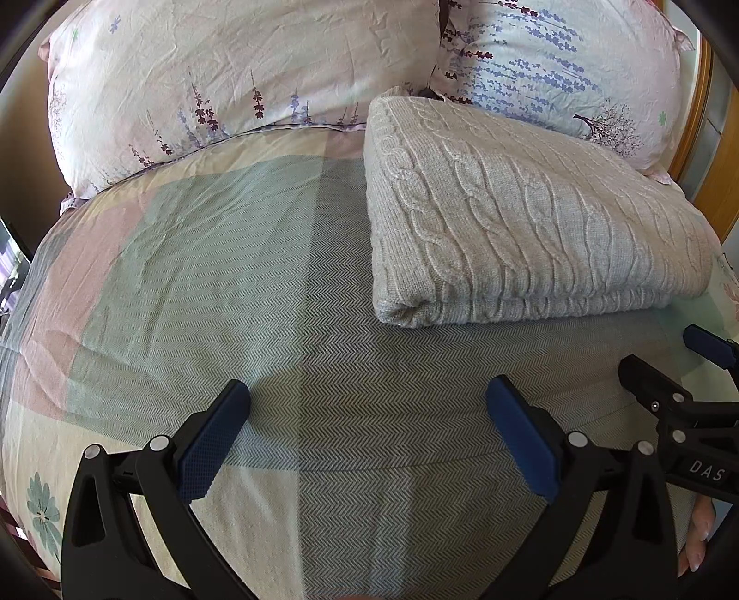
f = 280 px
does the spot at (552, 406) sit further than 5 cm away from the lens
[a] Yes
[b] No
a
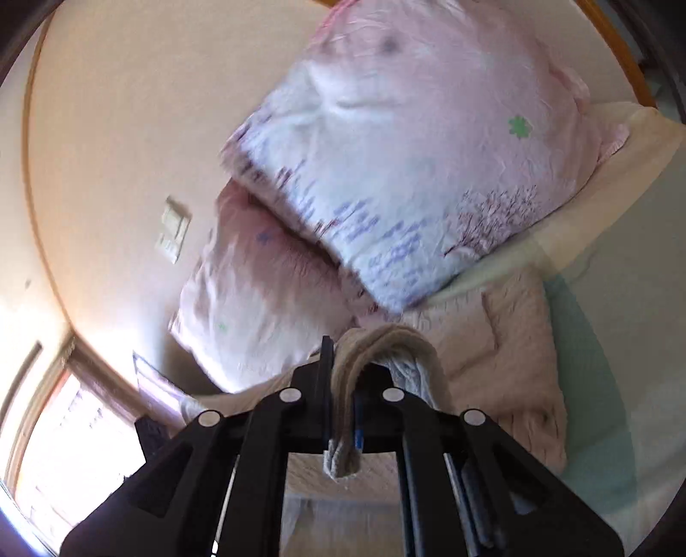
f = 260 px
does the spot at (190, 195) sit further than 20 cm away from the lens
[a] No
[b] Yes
b
